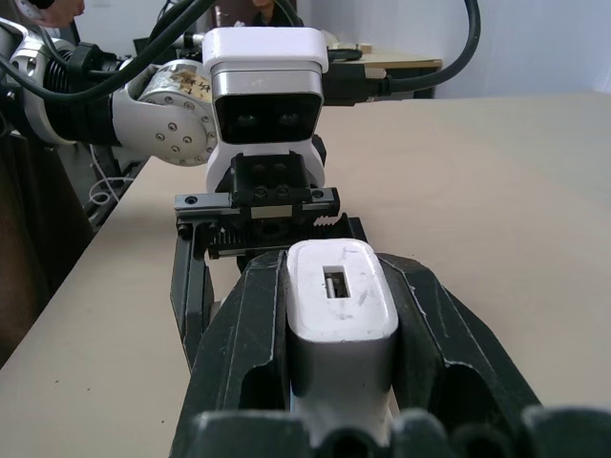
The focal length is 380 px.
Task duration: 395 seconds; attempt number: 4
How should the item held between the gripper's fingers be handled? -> Grip it firmly by its sides and keep the port on its end clear.
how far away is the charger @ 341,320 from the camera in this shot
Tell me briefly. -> Somewhere near 2.8 in.
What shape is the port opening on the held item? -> Rectangular
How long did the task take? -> The task took 395 seconds.
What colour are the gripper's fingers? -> The gripper's fingers are black.
